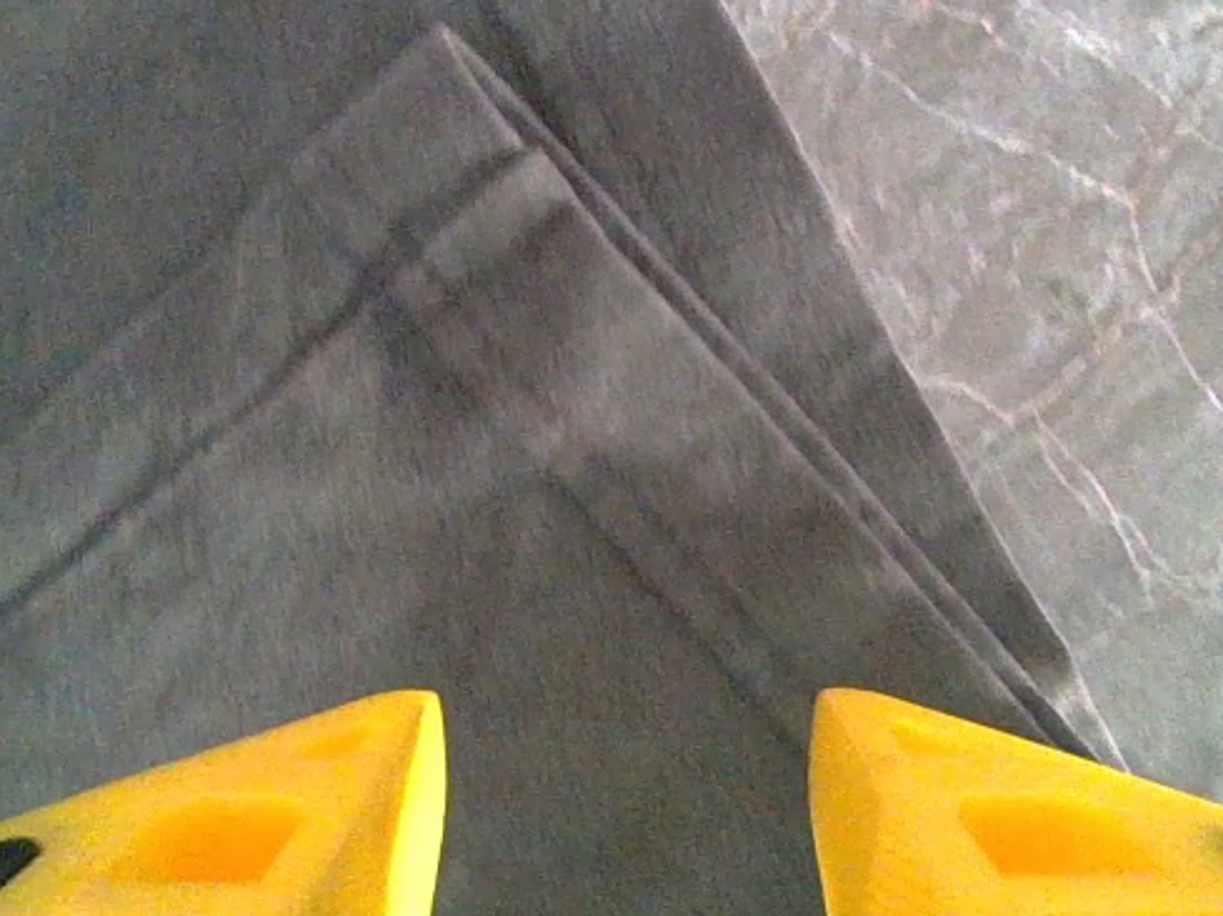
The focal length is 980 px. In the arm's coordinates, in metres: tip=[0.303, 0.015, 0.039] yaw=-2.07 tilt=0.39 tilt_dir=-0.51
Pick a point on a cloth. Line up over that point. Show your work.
Cloth: pixel (518, 411)
Going straight down, the gripper lands at: (628, 640)
Error right in the image: about -0.013 m
Error up in the image: about 0.028 m
Image right, in the arm's axes = (cos(yaw), sin(yaw)) = (cos(-2.07), sin(-2.07)) = (-0.479, -0.878)
Image up, in the arm's axes = (-sin(yaw), cos(yaw)) = (0.878, -0.479)
Move = error right * image right + error up * image up = -0.013 * (-0.479, -0.878) + 0.028 * (0.878, -0.479) = (0.031, -0.002) m
Target = tip + move = (0.303, 0.015) + (0.031, -0.002) = (0.334, 0.013) m
Length of the move = sqrt(0.031^2 + (-0.002)^2) = 0.031 m
Lined up before the move (within 0.02 m)? 0.031 >= 0.02, so no
